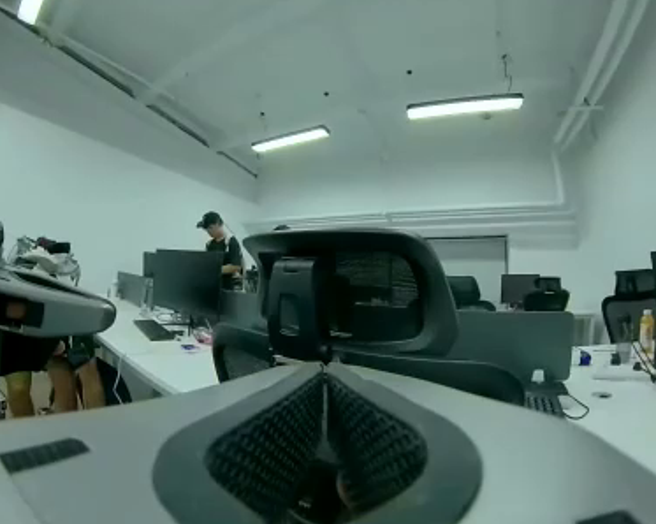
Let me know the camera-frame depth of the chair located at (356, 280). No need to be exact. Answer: The picture puts the chair located at (356, 280) at a depth of 35 cm.
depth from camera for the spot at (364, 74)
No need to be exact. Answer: The range from the camera to the spot at (364, 74) is 273 cm.
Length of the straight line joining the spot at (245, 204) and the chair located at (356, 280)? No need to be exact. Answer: From the spot at (245, 204) to the chair located at (356, 280) it is 522 cm.
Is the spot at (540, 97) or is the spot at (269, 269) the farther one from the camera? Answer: When the spot at (540, 97) and the spot at (269, 269) are compared by camera distance, the farther is the spot at (540, 97).
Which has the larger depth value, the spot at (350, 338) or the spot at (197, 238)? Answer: Comparing how far the spot at (350, 338) and the spot at (197, 238) are from the camera, the farther is the spot at (197, 238).
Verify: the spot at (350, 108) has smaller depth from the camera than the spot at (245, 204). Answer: Yep
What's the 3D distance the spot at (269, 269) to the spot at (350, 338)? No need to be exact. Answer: The estimated distance from the spot at (350, 338) to the spot at (269, 269) is 18 cm.
